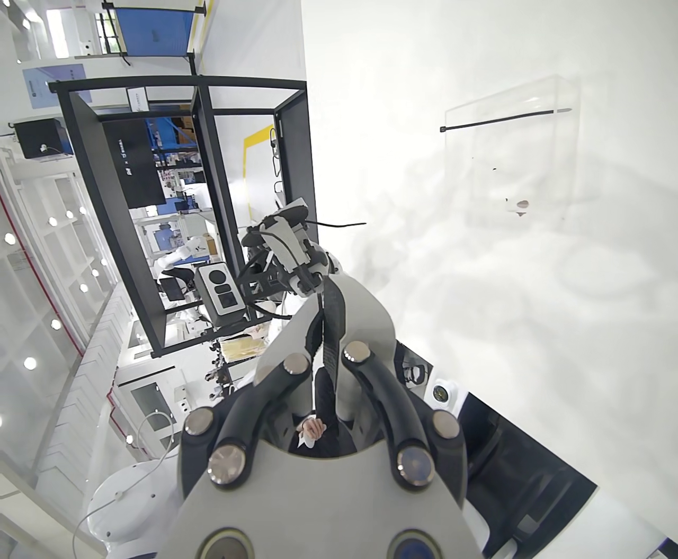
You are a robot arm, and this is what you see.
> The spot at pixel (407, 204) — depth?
around 35.0 cm
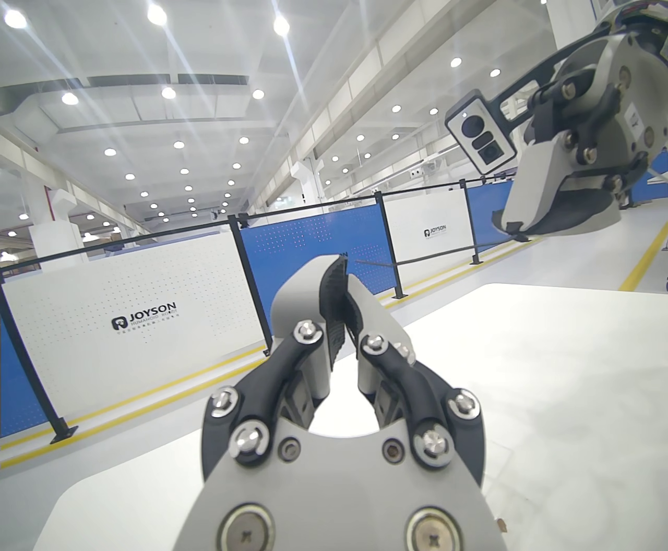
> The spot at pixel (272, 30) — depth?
around 329.2 cm
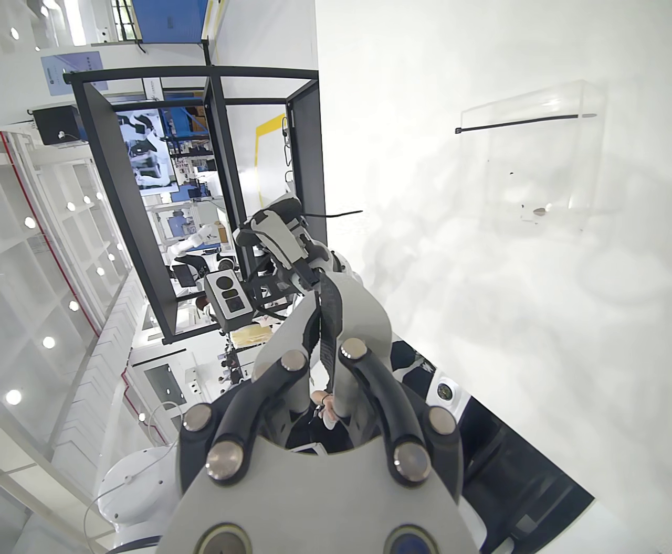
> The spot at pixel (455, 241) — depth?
around 29.8 cm
